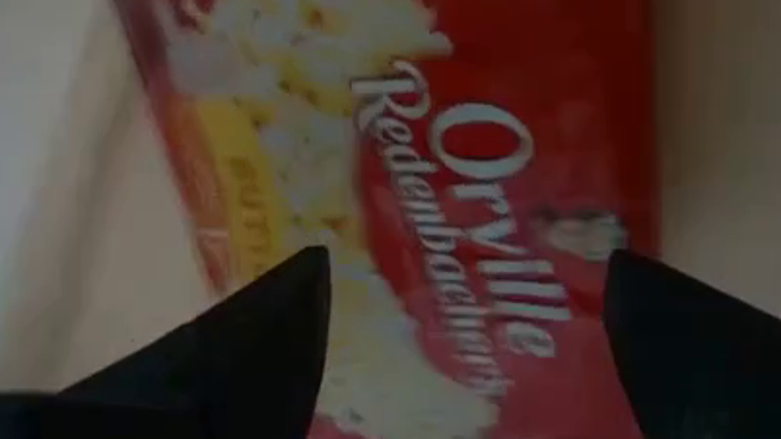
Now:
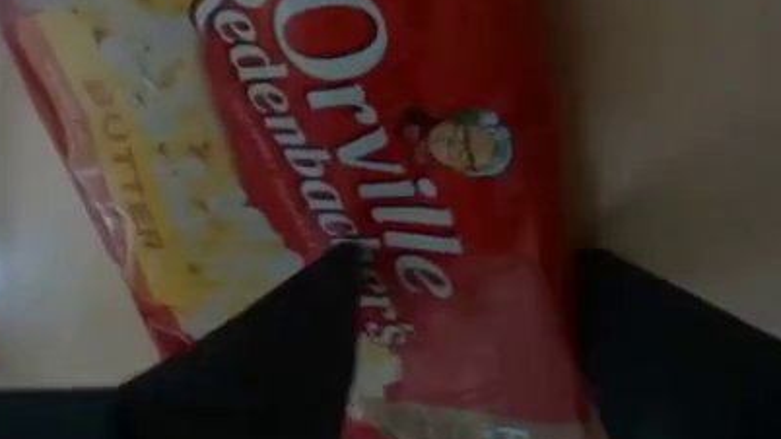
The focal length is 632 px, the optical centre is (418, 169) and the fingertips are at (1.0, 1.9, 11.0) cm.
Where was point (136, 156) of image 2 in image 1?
[270, 223]
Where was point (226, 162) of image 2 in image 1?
[359, 235]
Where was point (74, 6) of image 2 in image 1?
[238, 99]
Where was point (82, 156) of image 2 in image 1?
[212, 219]
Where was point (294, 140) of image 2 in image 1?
[429, 220]
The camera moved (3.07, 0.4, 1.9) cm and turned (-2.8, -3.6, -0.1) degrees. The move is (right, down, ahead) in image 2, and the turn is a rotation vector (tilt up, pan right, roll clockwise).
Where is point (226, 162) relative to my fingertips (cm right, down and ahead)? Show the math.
In image 1: (359, 235)
Lens distortion: small
Corrected for the turn = (359, 235) rotated by (2.8, 3.6, 0.1) degrees = (399, 204)
Disparity in x = 399 - 226 = 173 px
Pixels from centre = 399 - 418 = -19 px
Depth = (focal length * move right - pixels from centre * move ahead) / disparity = (632 * 3.07 - (-19) * 1.9) / 173 = (1940.24 - (-36.1)) / 173 = 1976.34 / 173 = 11.4 cm
Right of the camera = (x - centre x) * depth / focal length = (226 - 418) * 11.4 / 632 = -3.5 cm
Down from the camera = (y - centre y) * depth / focal length = (162 - 169) * 11.4 / 632 = -0.1 cm
Offset = (right, down, depth) - fingertips = (-3.5, -0.1, 11.4) - (1.0, 1.9, 11.0) = (-4.5, -2.0, 0.4) cm
If I closed now, would that point be between the fingertips? maybe
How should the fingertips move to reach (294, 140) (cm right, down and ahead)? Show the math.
In image 1: (429, 220)
Lens distortion: small
Corrected for the turn = (429, 220) rotated by (2.8, 3.6, 0.1) degrees = (469, 189)
Disparity in x = 469 - 294 = 175 px
Pixels from centre = 469 - 418 = 51 px
Depth = (focal length * move right - pixels from centre * move ahead) / disparity = (632 * 3.07 - 51 * 1.9) / 175 = (1940.24 - 96.9) / 175 = 1843.34 / 175 = 10.5 cm
Right of the camera = (x - centre x) * depth / focal length = (294 - 418) * 10.5 / 632 = -2.1 cm
Down from the camera = (y - centre y) * depth / focal length = (140 - 169) * 10.5 / 632 = -0.5 cm
Offset = (right, down, depth) - fingertips = (-2.1, -0.5, 10.5) - (1.0, 1.9, 11.0) = (-3.1, -2.4, -0.5) cm
If I closed now, would that point be between the fingertips? no
